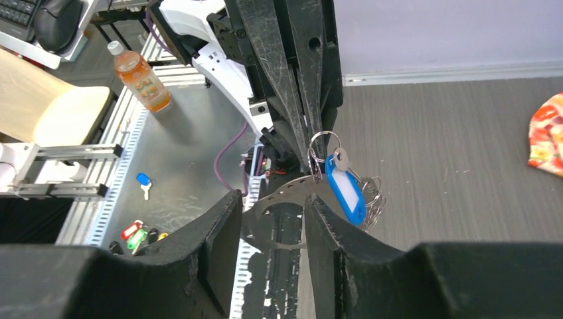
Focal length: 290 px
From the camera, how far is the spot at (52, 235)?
80.4 centimeters

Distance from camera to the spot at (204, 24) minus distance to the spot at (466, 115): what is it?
-25.7 centimeters

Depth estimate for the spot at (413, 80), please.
72.5 centimeters

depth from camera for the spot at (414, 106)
68.2 centimeters

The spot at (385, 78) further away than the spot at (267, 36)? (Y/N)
Y

